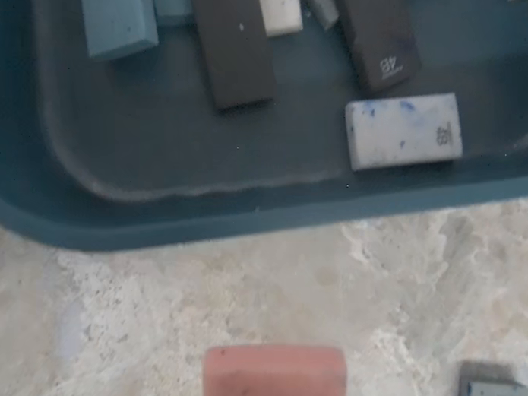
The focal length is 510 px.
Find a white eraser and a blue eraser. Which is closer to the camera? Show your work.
White eraser: pixel (399, 132), depth ~ 20.0 cm
Blue eraser: pixel (121, 27), depth ~ 17.4 cm
Compare the depths: 17.4 < 20.0
Closer to the camera: blue eraser
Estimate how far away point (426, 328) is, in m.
0.208
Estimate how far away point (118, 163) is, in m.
0.195
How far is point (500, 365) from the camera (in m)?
0.210
